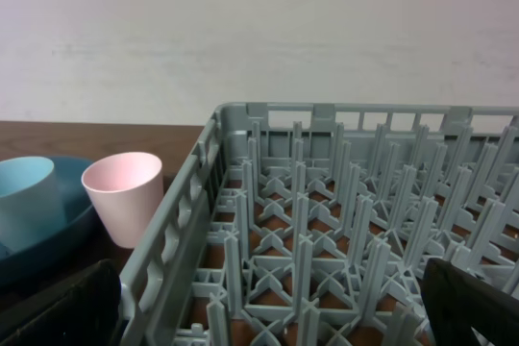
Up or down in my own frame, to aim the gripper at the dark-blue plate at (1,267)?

down

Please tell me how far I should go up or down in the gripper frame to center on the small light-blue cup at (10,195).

down 2.3 in

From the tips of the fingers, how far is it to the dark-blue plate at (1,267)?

11.1 in

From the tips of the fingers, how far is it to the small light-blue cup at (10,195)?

11.0 in

